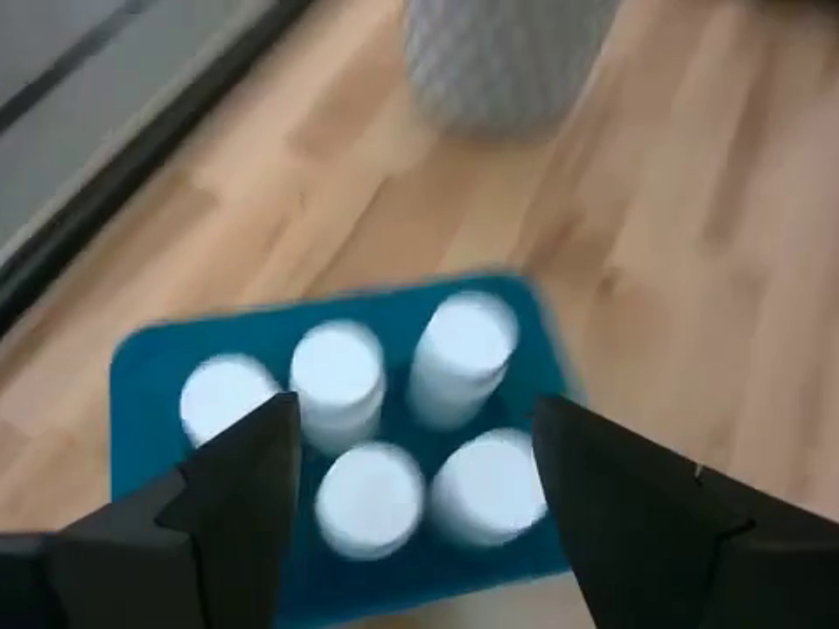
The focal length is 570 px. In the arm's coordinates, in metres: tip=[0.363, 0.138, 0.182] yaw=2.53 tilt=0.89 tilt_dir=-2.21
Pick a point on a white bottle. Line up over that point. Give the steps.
White bottle: at (373, 486)
Spot straight below the gripper: (390, 527)
Gap right in the picture: about -0.006 m
Gap up in the picture: about 0.014 m
Picture right, in the arm's axes = (cos(yaw), sin(yaw)) = (cos(2.53), sin(2.53)) = (-0.819, 0.574)
Picture up, in the arm's axes = (-sin(yaw), cos(yaw)) = (-0.574, -0.819)
Move = gap right * picture right + gap up * picture up = -0.006 * (-0.819, 0.574) + 0.014 * (-0.574, -0.819) = (-0.003, -0.015) m
Goal = tip + move = (0.363, 0.138) + (-0.003, -0.015) = (0.360, 0.123) m
Distance to move = sqrt((-0.003)^2 + (-0.015)^2) = 0.015 m
Already lined up (within 0.02 m)? 0.015 < 0.02, so yes
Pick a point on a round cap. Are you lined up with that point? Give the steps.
Round cap: at (229, 385)
Spot straight below the gripper: (390, 527)
Gap right in the picture: about -0.062 m
Gap up in the picture: about 0.052 m
Picture right, in the arm's axes = (cos(yaw), sin(yaw)) = (cos(2.53), sin(2.53)) = (-0.819, 0.574)
Picture up, in the arm's axes = (-sin(yaw), cos(yaw)) = (-0.574, -0.819)
Move = gap right * picture right + gap up * picture up = -0.062 * (-0.819, 0.574) + 0.052 * (-0.574, -0.819) = (0.021, -0.078) m
Goal = tip + move = (0.363, 0.138) + (0.021, -0.078) = (0.384, 0.060) m
Distance to move = sqrt(0.021^2 + (-0.078)^2) = 0.081 m
Lined up (within 0.02 m)? 0.081 >= 0.02, so no
